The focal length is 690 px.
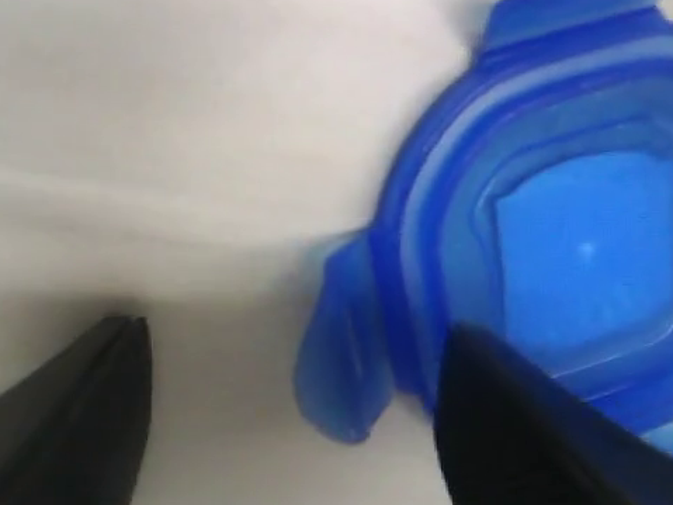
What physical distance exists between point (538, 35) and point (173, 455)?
4.01 inches

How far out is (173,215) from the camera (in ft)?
0.383

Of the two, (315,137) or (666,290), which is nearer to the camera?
(315,137)

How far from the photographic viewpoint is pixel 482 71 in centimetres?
12.3

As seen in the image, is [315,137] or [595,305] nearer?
[315,137]

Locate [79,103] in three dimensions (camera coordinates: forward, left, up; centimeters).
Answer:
(10.7, 4.1, 2.4)

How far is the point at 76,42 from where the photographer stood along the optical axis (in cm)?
10.4

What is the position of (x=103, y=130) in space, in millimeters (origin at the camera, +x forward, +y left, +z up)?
(109, 38, 20)

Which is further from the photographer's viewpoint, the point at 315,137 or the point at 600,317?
the point at 600,317

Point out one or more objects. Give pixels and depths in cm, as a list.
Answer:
- lid (582, 235): 14.0 cm

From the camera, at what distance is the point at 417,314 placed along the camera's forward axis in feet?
0.442

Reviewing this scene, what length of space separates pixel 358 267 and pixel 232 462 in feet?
0.147

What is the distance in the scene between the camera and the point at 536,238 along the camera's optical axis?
0.137 m

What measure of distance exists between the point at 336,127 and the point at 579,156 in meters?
0.049

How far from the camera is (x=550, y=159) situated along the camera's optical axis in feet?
0.437

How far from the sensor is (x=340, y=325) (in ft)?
0.431

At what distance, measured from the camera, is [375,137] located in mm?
122

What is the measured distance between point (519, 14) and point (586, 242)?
0.047 meters
